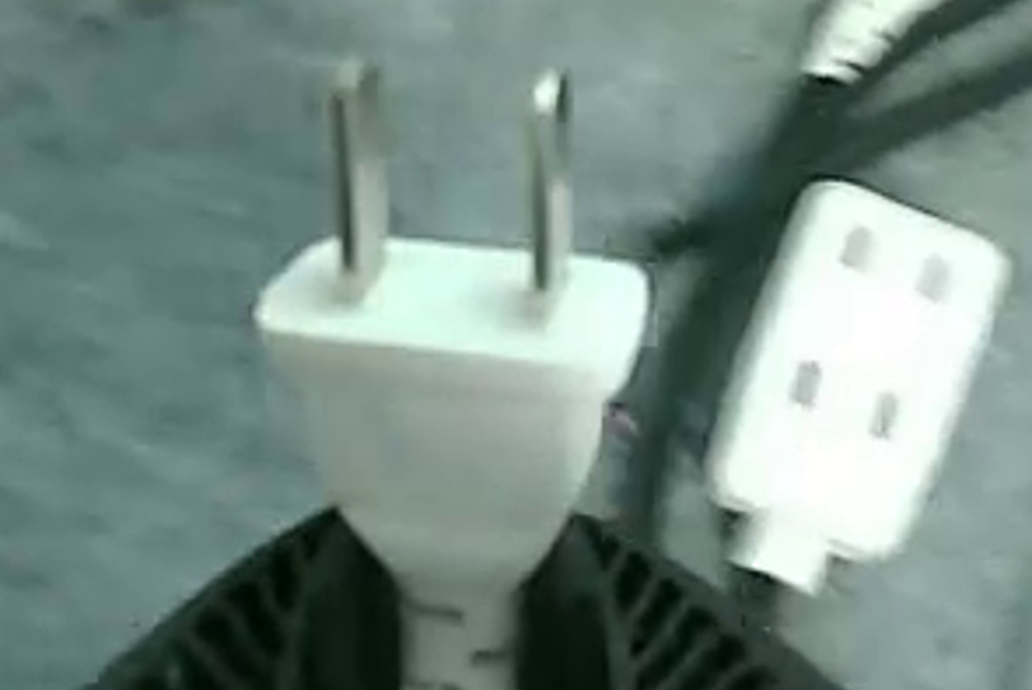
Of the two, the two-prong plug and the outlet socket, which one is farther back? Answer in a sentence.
Checking the two-prong plug against the outlet socket, the farther from the camera turns out to be the outlet socket.
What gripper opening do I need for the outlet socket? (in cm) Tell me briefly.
The true width of the outlet socket is 3.2 cm.
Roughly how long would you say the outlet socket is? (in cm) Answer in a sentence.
The estimate for the length of the outlet socket is 5.7 cm.
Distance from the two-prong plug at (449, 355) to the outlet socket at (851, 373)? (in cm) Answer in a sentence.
The direct distance between the outlet socket and the two-prong plug works out to 13.4 cm.
